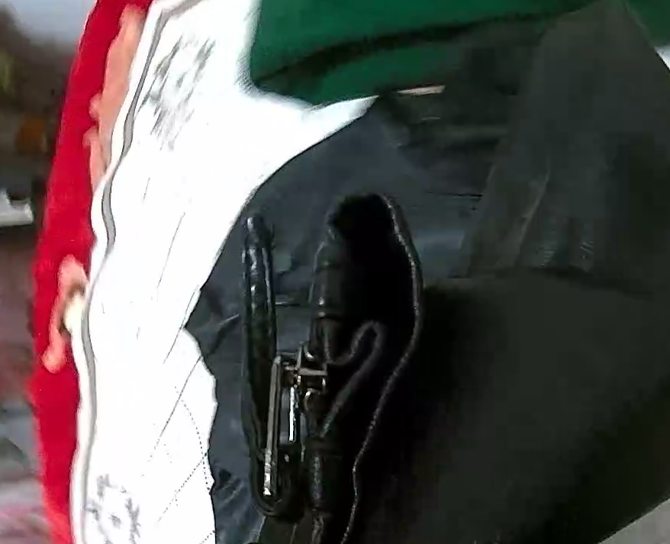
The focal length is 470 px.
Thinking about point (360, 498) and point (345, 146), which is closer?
point (360, 498)

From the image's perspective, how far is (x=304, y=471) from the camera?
9.2cm

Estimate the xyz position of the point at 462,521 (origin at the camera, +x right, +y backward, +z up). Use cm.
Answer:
(2.5, -8.1, -4.8)

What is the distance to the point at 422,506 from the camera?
8.5 centimetres

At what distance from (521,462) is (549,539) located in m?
0.018

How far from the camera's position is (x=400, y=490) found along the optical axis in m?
0.088

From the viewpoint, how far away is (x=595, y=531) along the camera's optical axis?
3.07 inches

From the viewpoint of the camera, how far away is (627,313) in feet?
0.306

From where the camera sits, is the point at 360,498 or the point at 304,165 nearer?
the point at 360,498

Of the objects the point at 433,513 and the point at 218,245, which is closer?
the point at 433,513

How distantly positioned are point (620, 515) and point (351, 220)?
0.290 feet

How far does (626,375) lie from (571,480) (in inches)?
1.02

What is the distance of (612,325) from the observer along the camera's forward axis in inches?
3.64

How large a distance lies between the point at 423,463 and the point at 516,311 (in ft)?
0.131

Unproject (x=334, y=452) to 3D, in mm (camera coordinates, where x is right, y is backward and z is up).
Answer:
(0, -91, -36)

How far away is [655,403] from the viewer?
83mm

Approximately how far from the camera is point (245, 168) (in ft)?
1.290

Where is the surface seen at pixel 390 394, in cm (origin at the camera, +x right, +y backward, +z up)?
(1.1, -9.4, -2.5)

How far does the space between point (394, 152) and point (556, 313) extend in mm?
197

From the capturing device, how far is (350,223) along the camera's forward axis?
0.339ft
